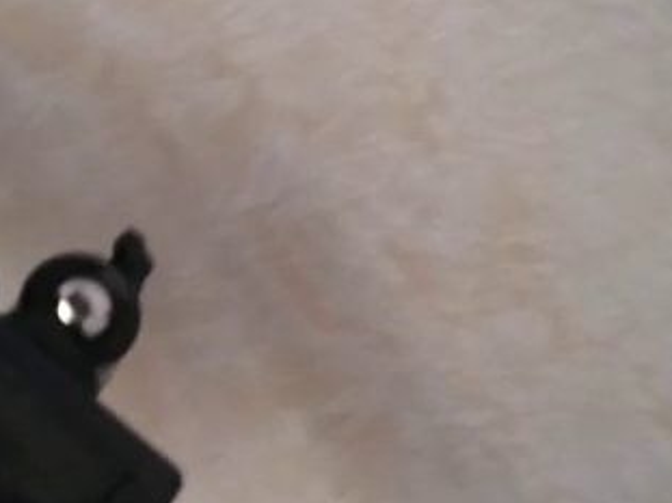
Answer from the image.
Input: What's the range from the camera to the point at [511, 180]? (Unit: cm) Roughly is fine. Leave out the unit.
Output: 56
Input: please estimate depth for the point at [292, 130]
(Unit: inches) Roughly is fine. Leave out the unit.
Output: 22
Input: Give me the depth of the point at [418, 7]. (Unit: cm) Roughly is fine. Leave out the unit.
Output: 61
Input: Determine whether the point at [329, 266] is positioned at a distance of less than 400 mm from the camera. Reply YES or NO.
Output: NO
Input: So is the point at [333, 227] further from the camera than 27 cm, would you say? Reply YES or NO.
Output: YES
